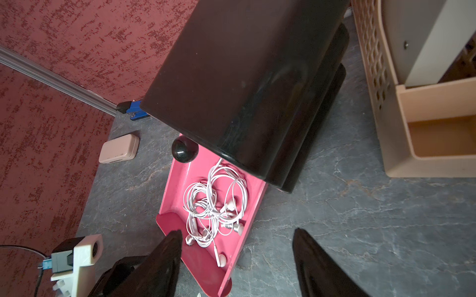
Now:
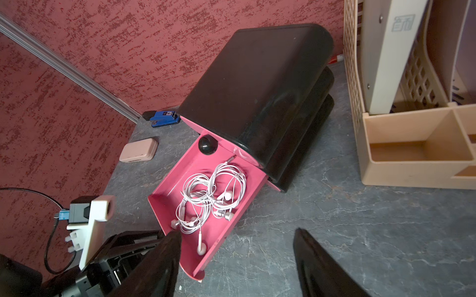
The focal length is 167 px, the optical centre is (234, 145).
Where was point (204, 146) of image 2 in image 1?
[180, 152]
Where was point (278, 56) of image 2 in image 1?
[273, 9]
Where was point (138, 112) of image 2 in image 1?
[115, 103]
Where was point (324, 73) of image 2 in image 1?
[337, 32]
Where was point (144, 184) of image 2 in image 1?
[129, 187]
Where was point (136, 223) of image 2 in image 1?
[125, 232]
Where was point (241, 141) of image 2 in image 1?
[226, 151]
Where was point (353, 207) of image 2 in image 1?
[376, 205]
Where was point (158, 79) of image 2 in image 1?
[127, 62]
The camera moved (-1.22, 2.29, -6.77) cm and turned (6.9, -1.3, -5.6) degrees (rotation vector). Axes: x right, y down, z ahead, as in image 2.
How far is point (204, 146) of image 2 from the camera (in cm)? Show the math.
Same point in image 1: (180, 152)
Lens distortion: small
Without the rotation = (180, 152) rotated by (-6.9, 1.3, 5.6) degrees = (182, 167)
Shift in x = 182 - 204 = -22 px
Pixels from centre = 182 - 234 = -52 px
Depth = (focal length × move right - pixels from centre × move ahead) / shift = (167 × (-1.22) - (-52) × (-6.77)) / (-22) = (-203.74 - 352.04) / (-22) = -555.78 / (-22) = 25.3 cm
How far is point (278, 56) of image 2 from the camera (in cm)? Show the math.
Same point in image 1: (273, 9)
Lens distortion: small, but non-square pixels can throw off triangulation
Depth ≈ 23.0 cm
